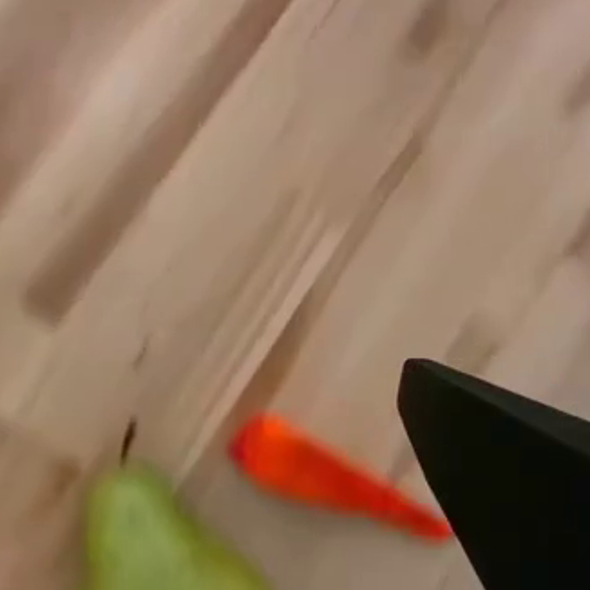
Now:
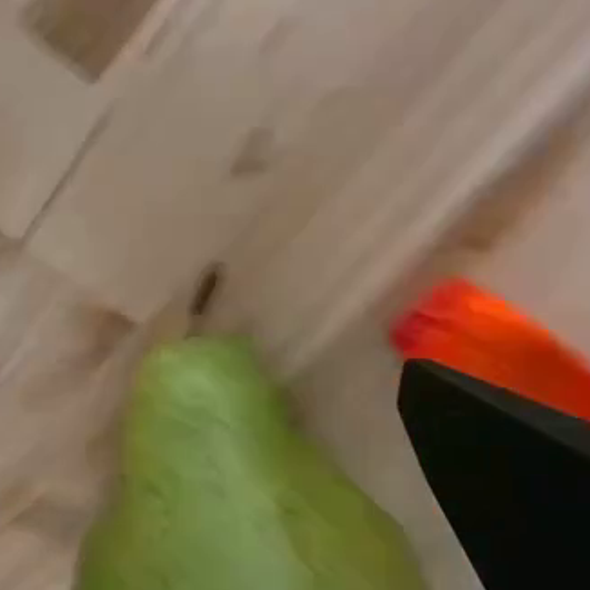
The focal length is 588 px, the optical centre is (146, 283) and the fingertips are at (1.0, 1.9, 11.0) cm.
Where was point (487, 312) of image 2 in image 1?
[281, 431]
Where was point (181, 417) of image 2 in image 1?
[125, 518]
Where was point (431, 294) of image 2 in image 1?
[248, 424]
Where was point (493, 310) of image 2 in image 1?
[283, 430]
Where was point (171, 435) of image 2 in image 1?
[121, 531]
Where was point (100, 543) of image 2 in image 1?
out of view
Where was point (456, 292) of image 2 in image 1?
[262, 421]
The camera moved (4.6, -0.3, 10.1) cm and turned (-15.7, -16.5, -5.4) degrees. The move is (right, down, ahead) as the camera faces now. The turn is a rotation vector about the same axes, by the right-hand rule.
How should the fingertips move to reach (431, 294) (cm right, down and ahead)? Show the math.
Match in image 1: (248, 424)
Lens distortion: small
Without the rotation = (248, 424) rotated by (15.7, 16.5, 5.4) degrees = (424, 283)
Disparity in y = 283 - 294 = -11 px
Pixels from centre = 283 - 283 = 0 px
Depth = (focal length * move down - pixels from centre * move ahead) / disparity = (588 * (-0.3) - 0 * 10.1) / (-11) = (-176.4 - 0) / (-11) = -176.4 / (-11) = 16.0 cm
Right of the camera = (x - centre x) * depth / focal length = (431 - 146) * 16.0 / 588 = 7.8 cm
Down from the camera = (y - centre y) * depth / focal length = (294 - 283) * 16.0 / 588 = 0.3 cm
From the fingertips = (right, down, depth) - fingertips = (7.8, 0.3, 16.0) - (1.0, 1.9, 11.0) = (6.8, -1.6, 5.0) cm
Between the fingers? no
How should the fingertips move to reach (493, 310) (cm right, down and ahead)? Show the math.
Match in image 1: (283, 430)
Lens distortion: small, but there's too little parallax to triangulate reliably
Depth: about 15.4 cm
Right of the camera = (x - centre x) * depth / focal length = (493 - 146) * 15.4 / 588 = 9.1 cm
Down from the camera = (y - centre y) * depth / focal length = (310 - 283) * 15.4 / 588 = 0.7 cm
From the fingertips = (right, down, depth) - fingertips = (9.1, 0.7, 15.4) - (1.0, 1.9, 11.0) = (8.1, -1.2, 4.4) cm
Between the fingers? no
